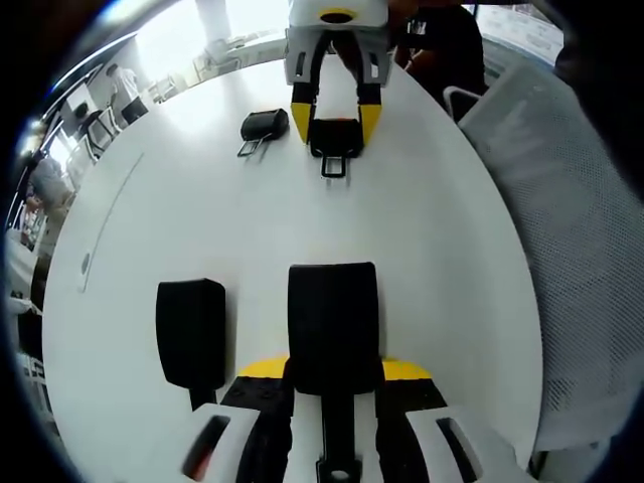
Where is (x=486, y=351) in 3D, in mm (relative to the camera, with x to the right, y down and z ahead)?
(116, 72, 115)

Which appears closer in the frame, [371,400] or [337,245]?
[371,400]

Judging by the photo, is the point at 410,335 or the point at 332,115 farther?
the point at 332,115

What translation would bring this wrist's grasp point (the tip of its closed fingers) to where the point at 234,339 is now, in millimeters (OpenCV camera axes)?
(-69, -1, 12)

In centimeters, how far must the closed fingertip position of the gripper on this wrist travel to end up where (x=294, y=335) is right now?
3.1

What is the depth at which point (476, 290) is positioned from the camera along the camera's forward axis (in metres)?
0.135

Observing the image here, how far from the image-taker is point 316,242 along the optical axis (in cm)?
15.6

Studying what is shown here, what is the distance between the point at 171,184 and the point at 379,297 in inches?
10.28

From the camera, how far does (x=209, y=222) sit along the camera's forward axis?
0.168 m

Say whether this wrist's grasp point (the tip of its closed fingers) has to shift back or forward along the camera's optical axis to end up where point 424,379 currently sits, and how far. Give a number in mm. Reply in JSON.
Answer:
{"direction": "back", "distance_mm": 43}

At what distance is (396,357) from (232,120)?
0.348m

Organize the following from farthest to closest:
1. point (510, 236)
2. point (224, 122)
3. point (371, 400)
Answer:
point (224, 122), point (510, 236), point (371, 400)

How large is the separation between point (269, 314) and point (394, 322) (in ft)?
0.273

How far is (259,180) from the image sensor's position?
0.606 feet

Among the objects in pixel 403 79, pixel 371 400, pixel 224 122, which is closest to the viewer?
pixel 371 400

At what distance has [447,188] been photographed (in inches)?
6.90

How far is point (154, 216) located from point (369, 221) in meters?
0.231

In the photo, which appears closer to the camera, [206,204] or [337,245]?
[337,245]

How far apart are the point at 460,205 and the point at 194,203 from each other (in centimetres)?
25.7

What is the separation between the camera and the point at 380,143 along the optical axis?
0.664 ft

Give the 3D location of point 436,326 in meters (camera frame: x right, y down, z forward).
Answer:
(0.072, 0.049, 0.127)

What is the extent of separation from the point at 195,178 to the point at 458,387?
313 mm

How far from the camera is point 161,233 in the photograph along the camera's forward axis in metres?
0.167

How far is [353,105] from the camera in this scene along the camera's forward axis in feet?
0.796

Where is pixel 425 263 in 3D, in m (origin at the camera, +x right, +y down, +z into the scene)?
(0.069, 0.006, 0.146)

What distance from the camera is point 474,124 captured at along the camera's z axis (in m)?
0.209

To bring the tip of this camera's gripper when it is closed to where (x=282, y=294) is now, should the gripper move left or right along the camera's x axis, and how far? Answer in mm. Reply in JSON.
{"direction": "left", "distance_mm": 36}
